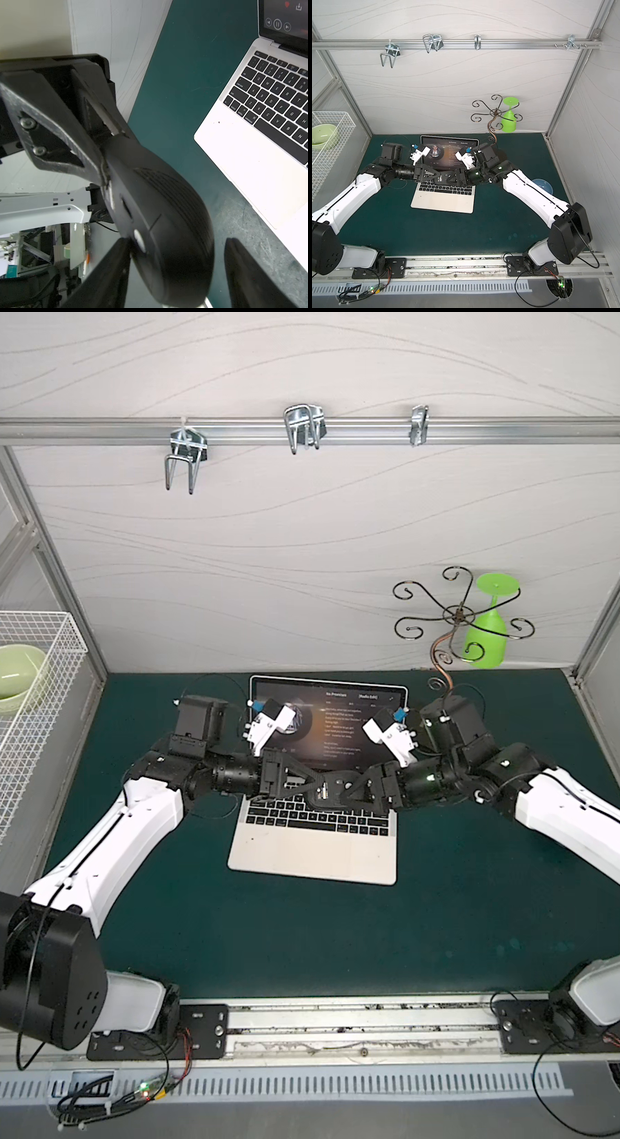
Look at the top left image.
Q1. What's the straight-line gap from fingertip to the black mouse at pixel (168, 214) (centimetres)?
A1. 3.8

